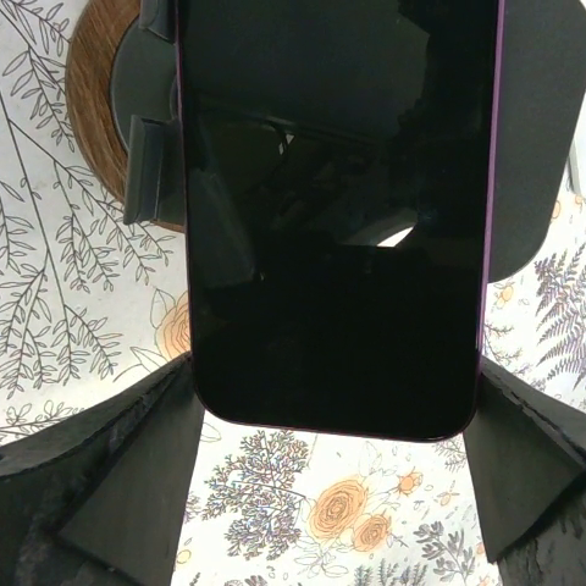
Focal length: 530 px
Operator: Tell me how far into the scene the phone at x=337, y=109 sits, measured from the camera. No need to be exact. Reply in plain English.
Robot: The camera is separated from the phone at x=337, y=109 by 10 centimeters.
